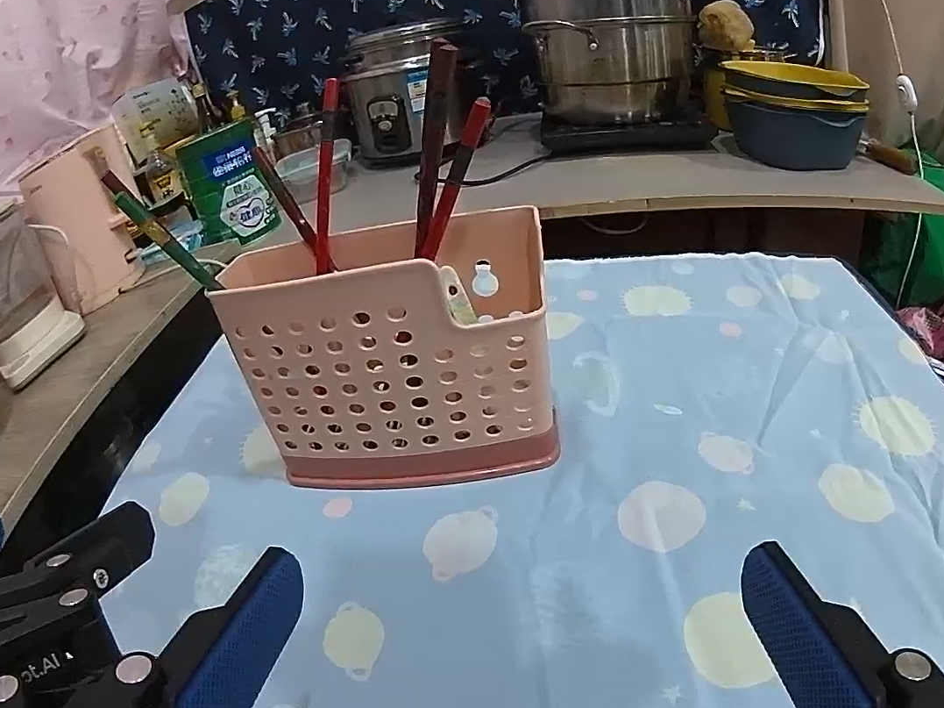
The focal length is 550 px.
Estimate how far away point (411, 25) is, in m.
0.750
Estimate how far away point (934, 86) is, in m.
0.763
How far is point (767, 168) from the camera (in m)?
0.683
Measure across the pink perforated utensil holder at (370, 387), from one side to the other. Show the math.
Physical size ~ 15.8 cm
Edges: (369, 228), (406, 486)
Size in the image = sqrt((406 - 369)**2 + (486 - 228)**2) = 261 px
